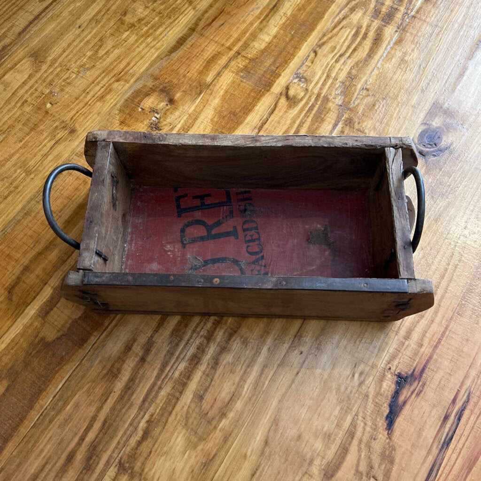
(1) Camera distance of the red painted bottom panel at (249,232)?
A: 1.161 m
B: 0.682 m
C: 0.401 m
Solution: B
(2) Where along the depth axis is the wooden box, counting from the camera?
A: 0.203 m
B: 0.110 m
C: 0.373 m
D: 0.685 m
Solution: D
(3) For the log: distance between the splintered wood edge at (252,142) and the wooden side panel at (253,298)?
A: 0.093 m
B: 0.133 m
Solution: B
